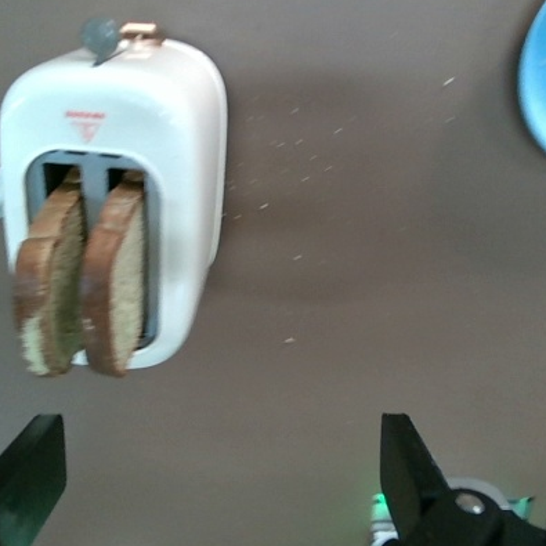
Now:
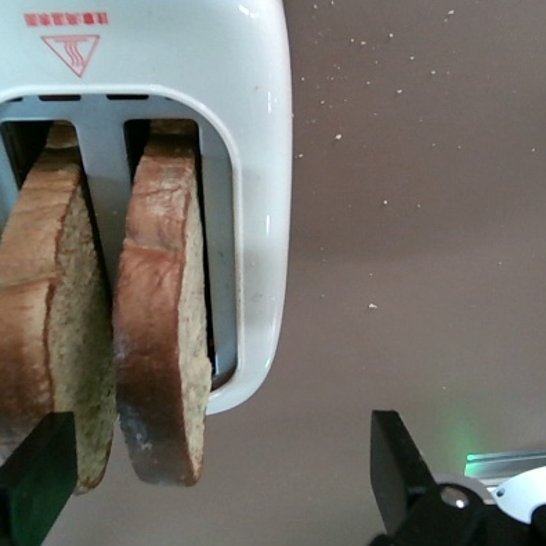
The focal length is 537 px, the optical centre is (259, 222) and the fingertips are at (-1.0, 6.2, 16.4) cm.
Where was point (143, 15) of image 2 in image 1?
[122, 116]
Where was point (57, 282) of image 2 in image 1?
[59, 242]
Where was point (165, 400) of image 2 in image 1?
[101, 304]
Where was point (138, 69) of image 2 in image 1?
[117, 142]
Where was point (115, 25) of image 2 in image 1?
[108, 120]
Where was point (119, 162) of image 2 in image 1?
[102, 191]
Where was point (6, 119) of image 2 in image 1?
[46, 161]
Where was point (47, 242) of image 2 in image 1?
[57, 222]
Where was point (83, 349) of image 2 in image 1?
[67, 290]
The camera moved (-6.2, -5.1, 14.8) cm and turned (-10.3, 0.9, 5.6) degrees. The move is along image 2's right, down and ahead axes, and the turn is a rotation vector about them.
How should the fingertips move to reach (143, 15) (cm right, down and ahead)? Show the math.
In image 1: (122, 116)
Lens distortion: small
With the camera's turn undone = (122, 116) rotated by (10.3, -0.9, -5.6) degrees = (90, 26)
Parallax in x = 90 - 143 = -53 px
Pixels from centre = 90 - 259 = -169 px
Depth = (focal length × move right - pixels from centre × move ahead) / parallax = (537 × (-6.2) - (-169) × 14.8) / (-53) = (-3329.4 - (-2501.2)) / (-53) = -828.2 / (-53) = 15.6 cm
Right of the camera = (x - centre x) × depth / focal length = (143 - 259) × 15.6 / 537 = -3.4 cm
Down from the camera = (y - centre y) × depth / focal length = (15 - 222) × 15.6 / 537 = -6.0 cm
From the fingertips = (right, down, depth) - fingertips = (-3.4, -6.0, 15.6) - (-1.0, 6.2, 16.4) = (-2.4, -12.2, -0.8) cm
If I closed now, would that point be between the fingertips? no
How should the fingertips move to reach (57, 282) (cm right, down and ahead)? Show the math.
In image 1: (59, 242)
Lens distortion: small
With the camera's turn undone = (59, 242) rotated by (10.3, -0.9, -5.6) degrees = (46, 165)
Parallax in y = 165 - 282 = -117 px
Pixels from centre = 165 - 222 = -57 px
Depth = (focal length × move down - pixels from centre × move ahead) / parallax = (537 × (-5.1) - (-57) × 14.8) / (-117) = (-2738.7 - (-843.6)) / (-117) = -1895.1 / (-117) = 16.2 cm
Right of the camera = (x - centre x) × depth / focal length = (57 - 259) × 16.2 / 537 = -6.1 cm
Down from the camera = (y - centre y) × depth / focal length = (282 - 222) × 16.2 / 537 = 1.8 cm
From the fingertips = (right, down, depth) - fingertips = (-6.1, 1.8, 16.2) - (-1.0, 6.2, 16.4) = (-5.1, -4.4, -0.2) cm
If I closed now, would that point be between the fingertips? no
